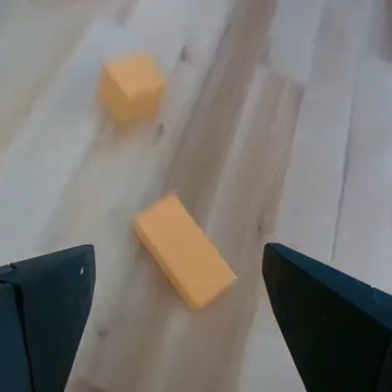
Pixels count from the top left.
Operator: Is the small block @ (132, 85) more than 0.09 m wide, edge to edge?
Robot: No
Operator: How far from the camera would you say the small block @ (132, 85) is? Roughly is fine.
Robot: 0.22 m
